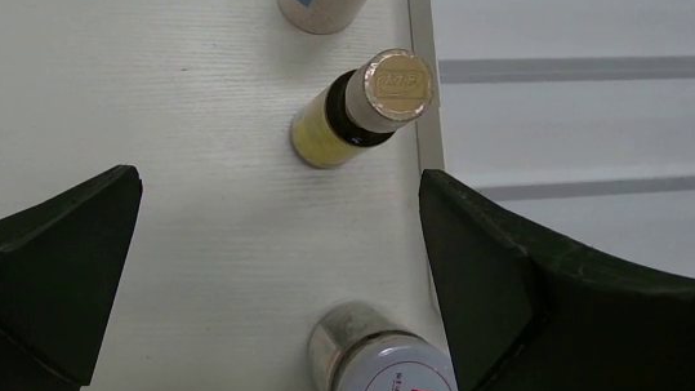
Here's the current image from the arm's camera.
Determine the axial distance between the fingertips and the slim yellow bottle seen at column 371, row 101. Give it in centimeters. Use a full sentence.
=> The slim yellow bottle seen at column 371, row 101 lies ahead of the gripper tips, along the gripper axis, by 3.9 cm.
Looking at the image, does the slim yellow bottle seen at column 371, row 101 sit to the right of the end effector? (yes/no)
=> Yes.
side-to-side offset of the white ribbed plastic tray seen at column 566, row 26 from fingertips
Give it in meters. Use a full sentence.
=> The side offset from the fingertips to the white ribbed plastic tray seen at column 566, row 26 works out to 0.200 m to the right.
